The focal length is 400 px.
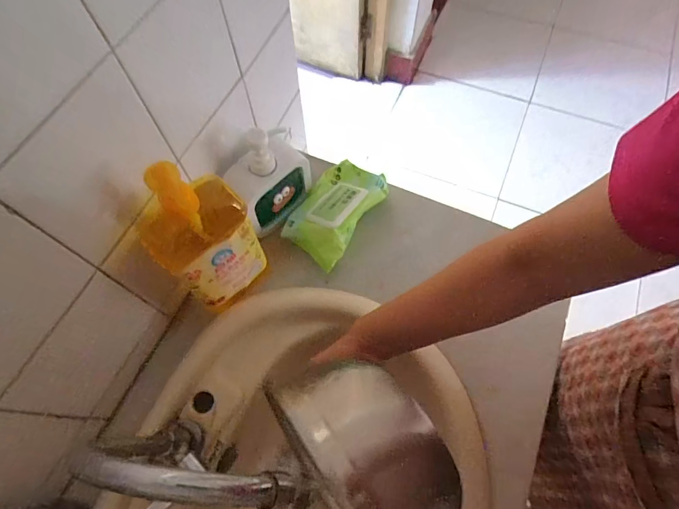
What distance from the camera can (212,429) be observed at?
50.9 cm

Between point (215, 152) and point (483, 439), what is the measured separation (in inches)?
19.95

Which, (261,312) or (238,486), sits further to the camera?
(261,312)

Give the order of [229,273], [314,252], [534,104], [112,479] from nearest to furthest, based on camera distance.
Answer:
[112,479]
[229,273]
[314,252]
[534,104]

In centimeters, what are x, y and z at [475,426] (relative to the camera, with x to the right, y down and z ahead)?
(17.4, 22.0, 51.5)

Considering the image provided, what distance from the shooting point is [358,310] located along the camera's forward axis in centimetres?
57.3

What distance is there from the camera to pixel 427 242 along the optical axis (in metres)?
0.64

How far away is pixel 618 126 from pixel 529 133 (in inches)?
16.50

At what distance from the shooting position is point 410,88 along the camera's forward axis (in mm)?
1603

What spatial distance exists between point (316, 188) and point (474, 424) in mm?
405

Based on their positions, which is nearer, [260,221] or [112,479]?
[112,479]

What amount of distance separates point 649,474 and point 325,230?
0.43 metres

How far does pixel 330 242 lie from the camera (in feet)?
1.91

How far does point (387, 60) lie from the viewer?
1630 millimetres

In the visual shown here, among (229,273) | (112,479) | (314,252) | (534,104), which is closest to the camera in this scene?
(112,479)

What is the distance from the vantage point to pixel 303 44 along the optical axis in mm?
1545

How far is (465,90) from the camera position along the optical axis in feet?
5.21

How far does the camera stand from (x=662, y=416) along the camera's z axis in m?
0.34

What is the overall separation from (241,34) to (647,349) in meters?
0.69

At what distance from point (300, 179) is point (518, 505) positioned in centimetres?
50.5

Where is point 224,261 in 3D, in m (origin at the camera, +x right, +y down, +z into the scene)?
(-0.136, 0.008, 0.476)

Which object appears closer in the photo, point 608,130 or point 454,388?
point 454,388

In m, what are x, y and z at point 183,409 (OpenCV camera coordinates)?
(-0.198, 0.196, 0.510)
